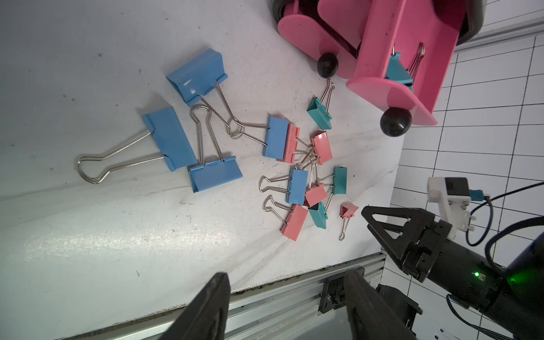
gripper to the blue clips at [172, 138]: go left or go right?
Relative to my fingers, the blue clips at [172, 138] is on my left.

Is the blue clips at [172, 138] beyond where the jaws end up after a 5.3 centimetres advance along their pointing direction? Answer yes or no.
yes

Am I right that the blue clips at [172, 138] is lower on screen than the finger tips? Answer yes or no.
No.

